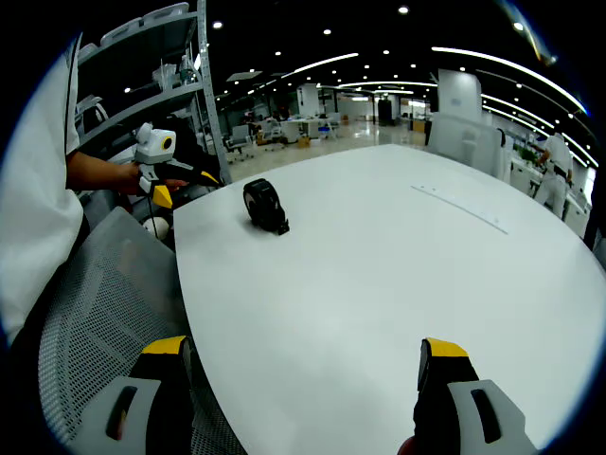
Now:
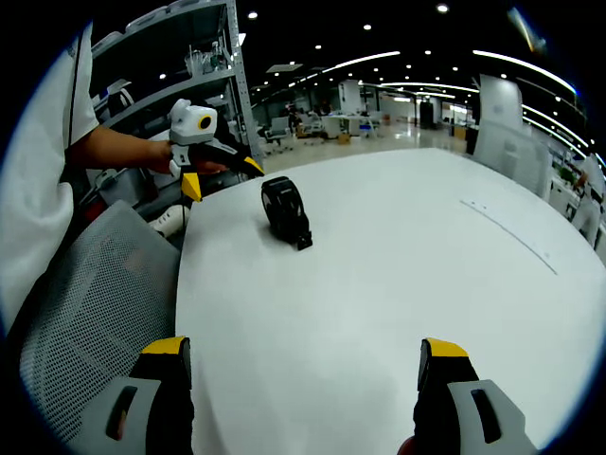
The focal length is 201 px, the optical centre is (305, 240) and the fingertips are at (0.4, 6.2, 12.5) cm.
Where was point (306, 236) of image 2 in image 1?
[284, 223]
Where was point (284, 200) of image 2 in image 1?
[265, 196]
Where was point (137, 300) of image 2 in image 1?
[143, 295]
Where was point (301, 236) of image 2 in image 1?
[281, 224]
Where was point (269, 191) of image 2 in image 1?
[251, 191]
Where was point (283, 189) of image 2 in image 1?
[263, 187]
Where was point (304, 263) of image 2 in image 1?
[285, 251]
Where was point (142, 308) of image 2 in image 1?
[148, 301]
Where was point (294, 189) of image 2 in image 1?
[271, 187]
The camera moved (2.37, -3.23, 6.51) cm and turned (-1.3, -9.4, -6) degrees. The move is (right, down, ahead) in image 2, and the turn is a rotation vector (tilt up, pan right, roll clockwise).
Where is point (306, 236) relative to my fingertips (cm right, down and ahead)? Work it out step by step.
Same point in image 1: (284, 223)
Lens distortion: small
Corrected for the turn = (284, 223) rotated by (1.3, 9.4, 6) degrees = (319, 218)
Parallax in y = 218 - 236 = -18 px
Pixels from centre = 218 - 240 = -22 px
Depth = (focal length * move down - pixels from centre * move ahead) / parallax = (201 * (-3.23) - (-22) * 6.51) / (-18) = (-649.23 - (-143.22)) / (-18) = -506.01 / (-18) = 28.1 cm
Right of the camera = (x - centre x) * depth / focal length = (306 - 305) * 28.1 / 201 = 0.1 cm
Down from the camera = (y - centre y) * depth / focal length = (236 - 240) * 28.1 / 201 = -0.6 cm
From the fingertips = (right, down, depth) - fingertips = (0.1, -0.6, 28.1) - (0.4, 6.2, 12.5) = (-0.3, -6.8, 15.6) cm
If I closed now, would that point be between the fingertips? no
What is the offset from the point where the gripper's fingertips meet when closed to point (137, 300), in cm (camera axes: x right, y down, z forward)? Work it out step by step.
Same point in image 1: (143, 295)
Lens distortion: too large to triangulate
Depth by eye ~ 18.5 cm
Right of the camera ~ -21.9 cm
Down from the camera ~ 7.8 cm
From the fingertips = (right, down, depth) - fingertips = (-21.9, 7.8, 18.5) - (0.4, 6.2, 12.5) = (-22.3, 1.6, 6.0) cm
If I closed now, would that point be between the fingertips? no
